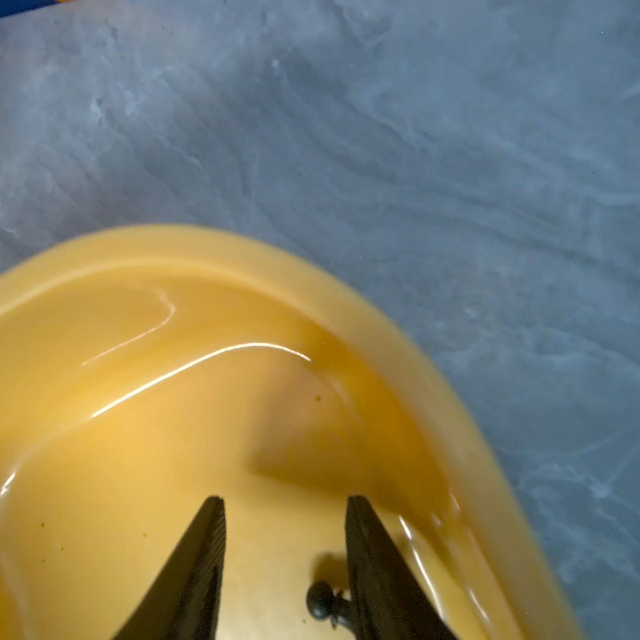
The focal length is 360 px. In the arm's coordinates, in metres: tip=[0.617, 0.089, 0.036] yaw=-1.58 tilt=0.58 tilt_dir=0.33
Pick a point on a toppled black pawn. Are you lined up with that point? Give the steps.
Toppled black pawn: at (326, 605)
Going straight down, the gripper lands at: (289, 494)
Error right in the image ≈ 0.010 m
Error up in the image ≈ -0.028 m
Image right, in the arm's axes = (cos(yaw), sin(yaw)) = (cos(-1.58), sin(-1.58)) = (-0.009, -1.000)
Image up, in the arm's axes = (-sin(yaw), cos(yaw)) = (1.000, -0.009)
Move = error right · image right + error up · image up = 0.010 · (-0.009, -1.000) + (-0.028) · (1.000, -0.009) = (-0.028, -0.010) m
Goal = tip + move = (0.617, 0.089) + (-0.028, -0.010) = (0.589, 0.079) m
Distance to move = √((-0.028)² + (-0.010)²) = 0.030 m
Lined up (within 0.02 m)? 0.030 ≥ 0.02, so no
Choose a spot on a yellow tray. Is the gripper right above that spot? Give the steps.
Yellow tray: at (156, 405)
Going straight down, the gripper lands at: (289, 494)
Error right in the image ≈ -0.043 m
Error up in the image ≈ 0.024 m
Image right, in the arm's axes = (cos(yaw), sin(yaw)) = (cos(-1.58), sin(-1.58)) = (-0.009, -1.000)
Image up, in the arm's axes = (-sin(yaw), cos(yaw)) = (1.000, -0.009)
Move = error right · image right + error up · image up = -0.043 · (-0.009, -1.000) + 0.024 · (1.000, -0.009) = (0.024, 0.043) m
Goal = tip + move = (0.617, 0.089) + (0.024, 0.043) = (0.641, 0.132) m
Distance to move = √(0.024² + 0.043²) = 0.049 m
Lined up (within 0.02 m)? 0.049 ≥ 0.02, so no
